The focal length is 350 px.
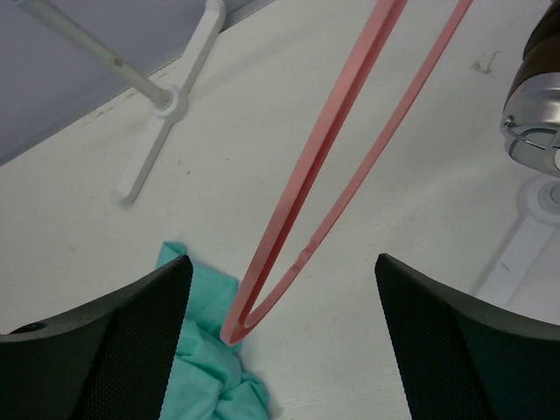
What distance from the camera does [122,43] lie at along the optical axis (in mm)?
585

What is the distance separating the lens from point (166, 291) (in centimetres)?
12.1

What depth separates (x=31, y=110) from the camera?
65.5 centimetres

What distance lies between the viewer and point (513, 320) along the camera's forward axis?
0.274 feet

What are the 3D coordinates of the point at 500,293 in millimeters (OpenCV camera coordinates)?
(232, 85, 369)

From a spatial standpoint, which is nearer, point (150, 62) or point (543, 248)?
point (543, 248)

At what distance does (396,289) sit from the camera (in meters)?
0.13

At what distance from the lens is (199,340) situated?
424 millimetres

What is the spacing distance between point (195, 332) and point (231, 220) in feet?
0.54

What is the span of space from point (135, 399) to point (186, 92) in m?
0.55

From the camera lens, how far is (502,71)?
0.42 m

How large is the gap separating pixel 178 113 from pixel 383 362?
0.48 m

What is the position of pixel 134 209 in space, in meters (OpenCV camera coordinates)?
(-0.257, -0.010, 0.577)

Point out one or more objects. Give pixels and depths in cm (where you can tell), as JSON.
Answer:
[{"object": "hanger", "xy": [324, 150]}, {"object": "t-shirt", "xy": [206, 367], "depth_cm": 42.6}]

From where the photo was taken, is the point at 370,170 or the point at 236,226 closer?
the point at 370,170

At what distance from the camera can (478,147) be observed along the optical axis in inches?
16.43

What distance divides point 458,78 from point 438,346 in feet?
1.45
